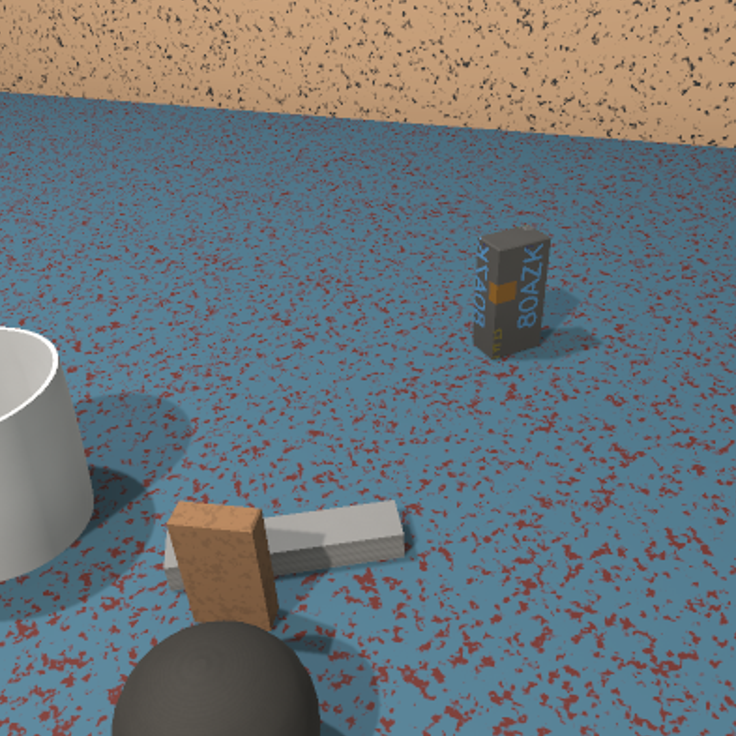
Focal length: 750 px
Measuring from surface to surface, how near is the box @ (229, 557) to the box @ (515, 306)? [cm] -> 19
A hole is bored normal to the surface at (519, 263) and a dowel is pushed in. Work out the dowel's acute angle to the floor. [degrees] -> 0
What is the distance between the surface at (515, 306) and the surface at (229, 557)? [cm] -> 22
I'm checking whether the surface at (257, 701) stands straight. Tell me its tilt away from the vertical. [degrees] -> 54
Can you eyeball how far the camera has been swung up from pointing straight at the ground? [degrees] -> 57
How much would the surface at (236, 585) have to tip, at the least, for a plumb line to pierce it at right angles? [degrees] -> 90
